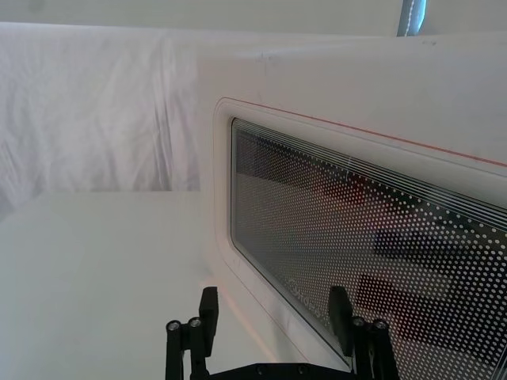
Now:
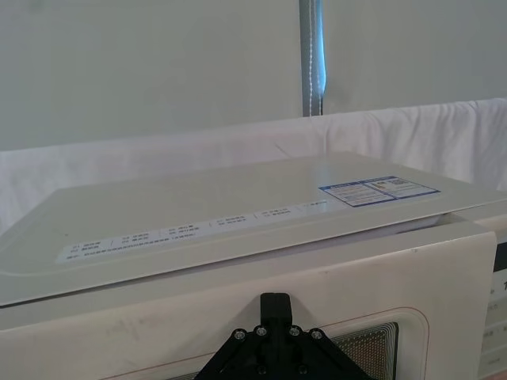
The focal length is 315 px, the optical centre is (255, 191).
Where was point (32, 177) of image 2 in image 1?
[189, 50]
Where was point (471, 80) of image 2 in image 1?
out of view
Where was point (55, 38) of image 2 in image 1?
out of view
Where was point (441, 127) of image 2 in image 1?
out of view
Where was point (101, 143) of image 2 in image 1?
[241, 32]
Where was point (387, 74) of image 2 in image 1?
[488, 20]
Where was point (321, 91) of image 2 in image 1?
[416, 29]
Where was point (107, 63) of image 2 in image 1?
out of view
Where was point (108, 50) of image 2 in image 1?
out of view
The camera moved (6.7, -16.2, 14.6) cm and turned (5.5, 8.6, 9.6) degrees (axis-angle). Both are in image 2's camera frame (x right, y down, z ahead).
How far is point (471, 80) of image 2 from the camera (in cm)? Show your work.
In image 1: out of view, so can't triangulate
Depth: about 91.6 cm
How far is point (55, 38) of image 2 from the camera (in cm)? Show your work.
In image 1: out of view, so can't triangulate
Depth: about 64.0 cm
